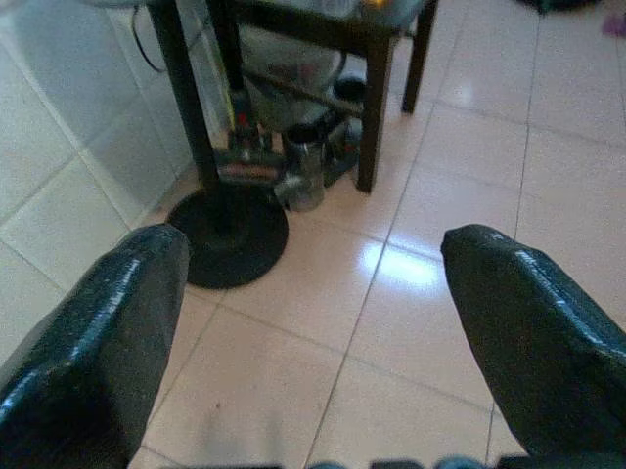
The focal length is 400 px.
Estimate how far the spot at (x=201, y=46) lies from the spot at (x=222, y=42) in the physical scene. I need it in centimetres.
15.2 centimetres.

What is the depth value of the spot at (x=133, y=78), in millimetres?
763 millimetres.

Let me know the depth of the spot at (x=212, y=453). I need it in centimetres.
67.0 centimetres.

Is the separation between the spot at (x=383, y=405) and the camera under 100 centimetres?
Yes.

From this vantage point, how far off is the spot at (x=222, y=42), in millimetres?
802 millimetres.

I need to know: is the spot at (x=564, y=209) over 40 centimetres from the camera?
Yes.

